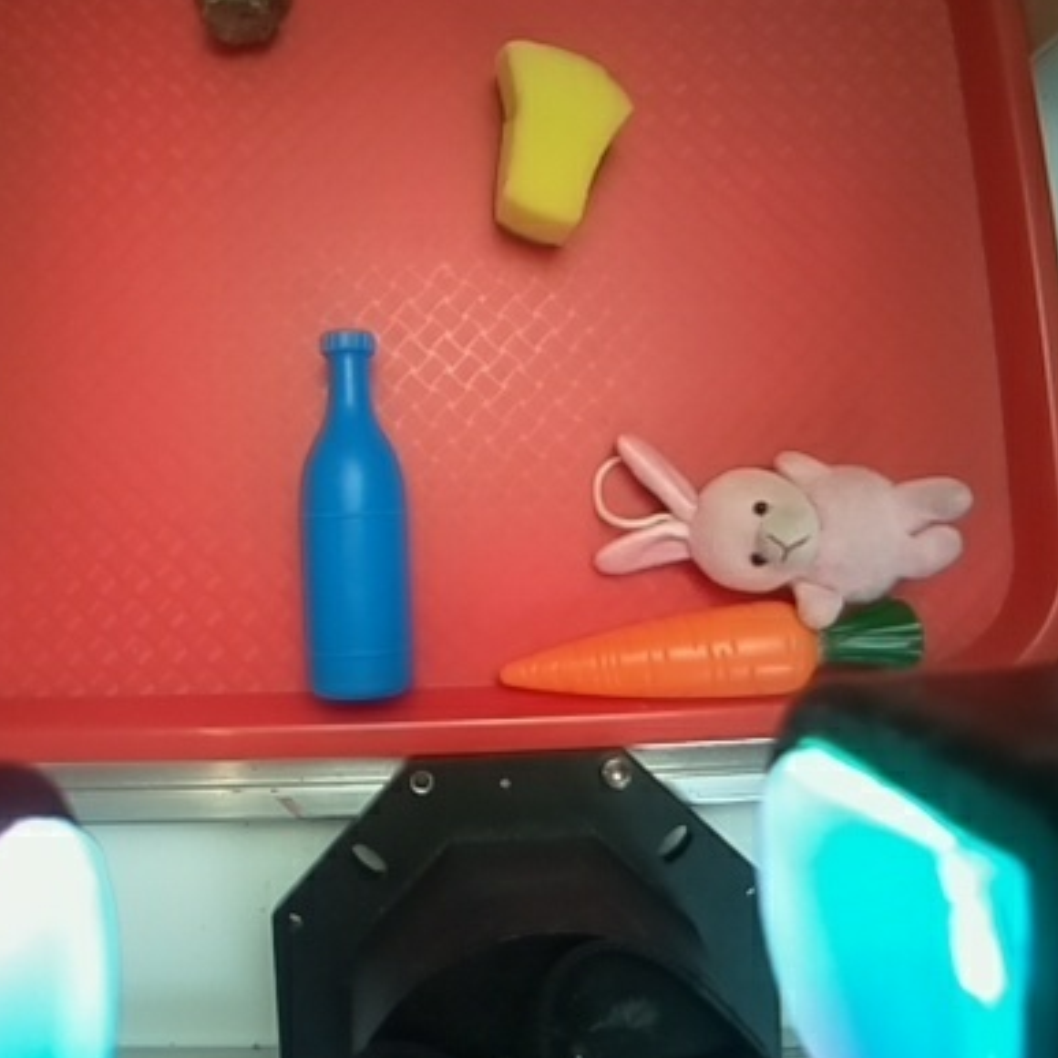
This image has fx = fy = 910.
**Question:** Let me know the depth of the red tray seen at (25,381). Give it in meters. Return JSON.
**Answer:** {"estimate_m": 0.296}

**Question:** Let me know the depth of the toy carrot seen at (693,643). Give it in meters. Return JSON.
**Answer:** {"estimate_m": 0.281}

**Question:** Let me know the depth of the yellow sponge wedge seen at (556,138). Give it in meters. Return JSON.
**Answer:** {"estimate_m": 0.292}

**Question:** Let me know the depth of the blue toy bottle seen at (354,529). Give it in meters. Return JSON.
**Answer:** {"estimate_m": 0.277}

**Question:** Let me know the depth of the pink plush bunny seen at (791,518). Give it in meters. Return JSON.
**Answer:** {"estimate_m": 0.281}

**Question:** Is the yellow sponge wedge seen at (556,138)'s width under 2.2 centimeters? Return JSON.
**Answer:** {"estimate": false}

